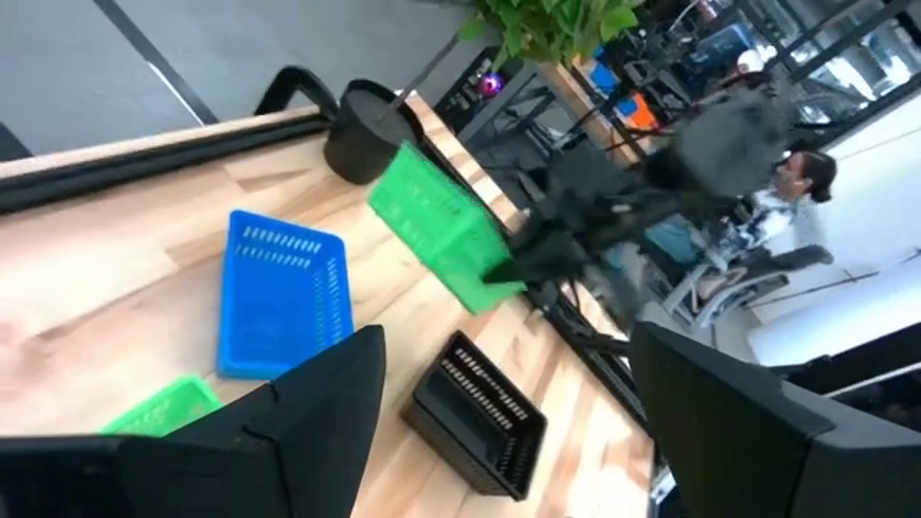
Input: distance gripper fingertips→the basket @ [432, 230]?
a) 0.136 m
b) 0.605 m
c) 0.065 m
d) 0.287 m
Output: d
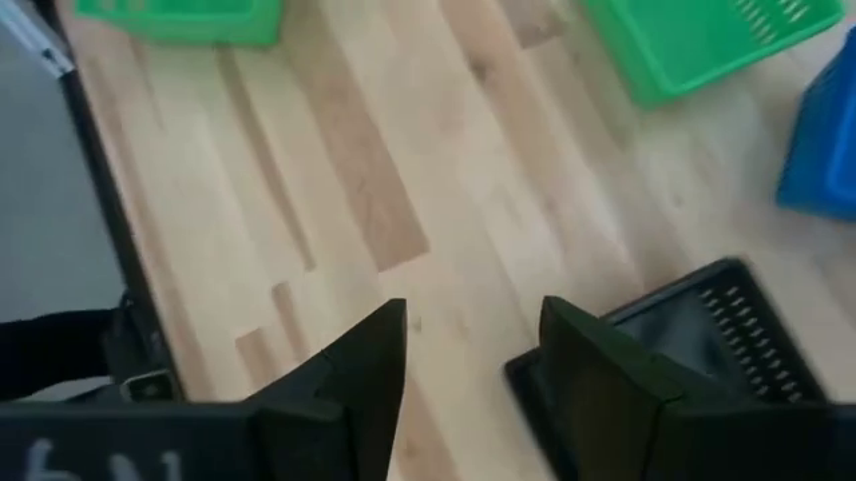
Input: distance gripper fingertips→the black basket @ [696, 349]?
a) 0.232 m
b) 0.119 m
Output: a
